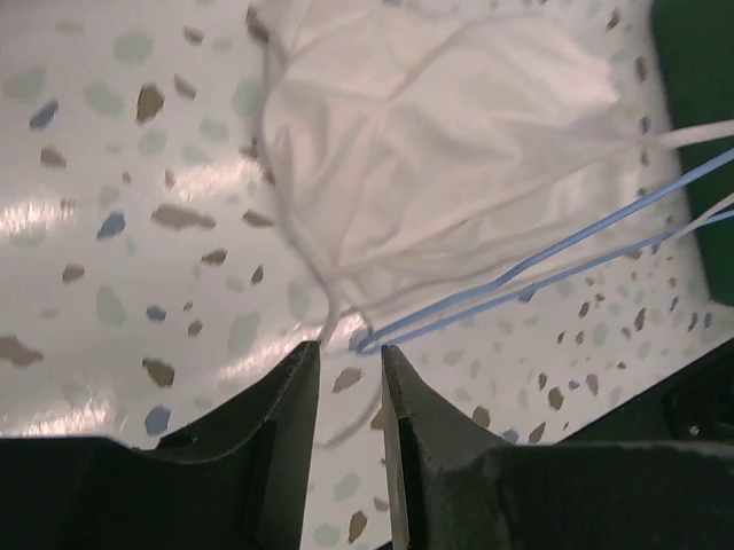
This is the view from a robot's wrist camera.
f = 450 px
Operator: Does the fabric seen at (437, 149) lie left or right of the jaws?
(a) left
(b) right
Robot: b
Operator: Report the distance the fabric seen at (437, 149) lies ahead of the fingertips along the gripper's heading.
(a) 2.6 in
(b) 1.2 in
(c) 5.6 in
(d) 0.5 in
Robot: c
